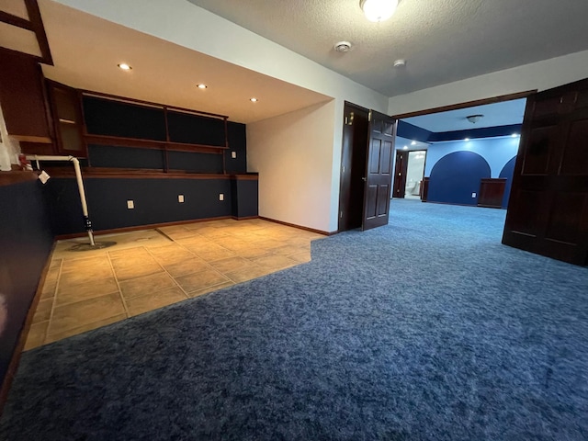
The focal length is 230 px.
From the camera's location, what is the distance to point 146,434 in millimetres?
825

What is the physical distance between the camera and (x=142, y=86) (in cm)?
306

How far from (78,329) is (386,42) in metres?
3.55

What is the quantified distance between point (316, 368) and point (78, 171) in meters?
3.44

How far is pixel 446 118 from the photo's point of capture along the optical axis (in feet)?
19.2

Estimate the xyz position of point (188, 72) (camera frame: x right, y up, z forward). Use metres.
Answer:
(-1.15, 1.62, 2.53)

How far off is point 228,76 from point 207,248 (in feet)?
6.69

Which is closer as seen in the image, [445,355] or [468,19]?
[445,355]

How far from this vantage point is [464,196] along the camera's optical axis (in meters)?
7.95

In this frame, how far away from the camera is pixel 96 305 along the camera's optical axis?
1636 millimetres

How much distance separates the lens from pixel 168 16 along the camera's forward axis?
6.17 ft

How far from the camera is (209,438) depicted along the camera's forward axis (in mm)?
816

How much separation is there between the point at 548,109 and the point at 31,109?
577 cm

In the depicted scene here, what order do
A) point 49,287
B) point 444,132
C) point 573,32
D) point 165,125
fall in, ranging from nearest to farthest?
point 49,287
point 573,32
point 165,125
point 444,132

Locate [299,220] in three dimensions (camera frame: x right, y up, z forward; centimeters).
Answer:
(9, -1, 414)

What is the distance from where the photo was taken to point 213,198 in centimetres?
470

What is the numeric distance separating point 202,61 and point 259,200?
3.05 metres

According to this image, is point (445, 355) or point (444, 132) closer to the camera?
point (445, 355)

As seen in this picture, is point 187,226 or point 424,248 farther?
point 187,226

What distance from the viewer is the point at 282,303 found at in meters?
1.69

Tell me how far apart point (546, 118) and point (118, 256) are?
17.3 ft

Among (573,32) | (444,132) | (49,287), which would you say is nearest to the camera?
(49,287)

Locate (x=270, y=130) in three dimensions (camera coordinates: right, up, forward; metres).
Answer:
(-0.46, 1.75, 4.50)
